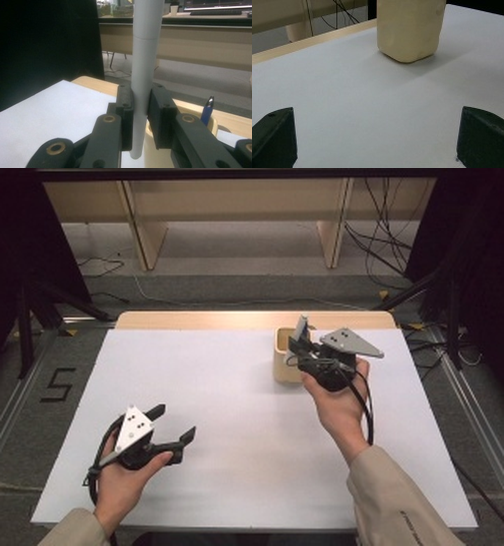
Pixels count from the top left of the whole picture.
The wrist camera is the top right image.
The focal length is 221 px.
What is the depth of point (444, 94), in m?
0.292
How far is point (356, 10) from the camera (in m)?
1.811
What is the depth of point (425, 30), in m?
0.325
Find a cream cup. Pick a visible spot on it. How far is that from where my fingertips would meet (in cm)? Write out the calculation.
Where the fingertips would meet: pixel (378, 118), depth ≈ 11.4 cm
Cream cup: pixel (410, 19), depth ≈ 30.6 cm
Forward = object depth − fingertip depth = 30.6 − 11.4 = 19.2 cm
Right of the fingertips ≈ 6.2 cm
Down from the fingertips ≈ -12.4 cm
Distance = √(forward² + right² + down²) = √(19.2² + 6.2² + (-12.4)²) = 23.7 cm
